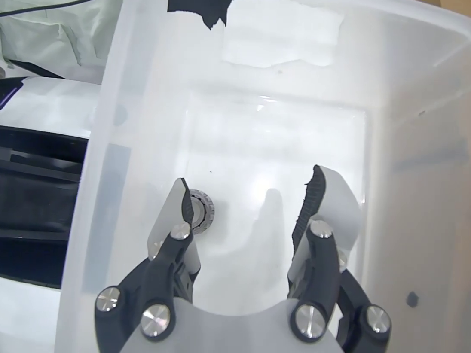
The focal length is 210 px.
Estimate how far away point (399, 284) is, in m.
0.142
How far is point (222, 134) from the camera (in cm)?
18.4
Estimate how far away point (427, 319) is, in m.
0.115
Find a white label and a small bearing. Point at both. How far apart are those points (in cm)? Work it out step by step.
White label: pixel (279, 34), depth: about 12.1 cm
Small bearing: pixel (202, 214), depth: about 16.5 cm
Offset in the image plane: about 12.8 cm
Depth offset = 16.5 - 12.1 = 4.4 cm
Total distance = sqrt(offset in the image plane^2 + depth offset^2) = sqrt(12.8^2 + 4.4^2) = 13.5 cm
